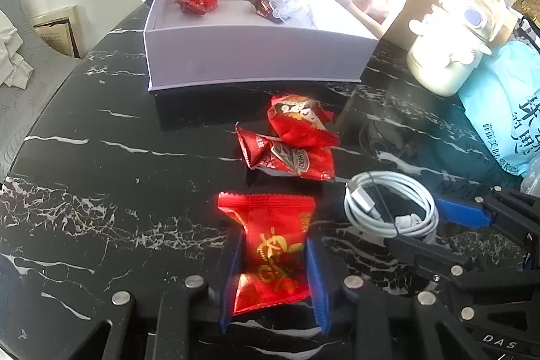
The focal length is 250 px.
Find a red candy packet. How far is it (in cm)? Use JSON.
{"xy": [265, 154], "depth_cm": 16.1}
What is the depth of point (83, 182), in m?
0.137
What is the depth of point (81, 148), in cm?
14.9
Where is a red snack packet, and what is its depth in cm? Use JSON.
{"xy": [290, 211], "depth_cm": 12.2}
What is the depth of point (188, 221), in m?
0.143
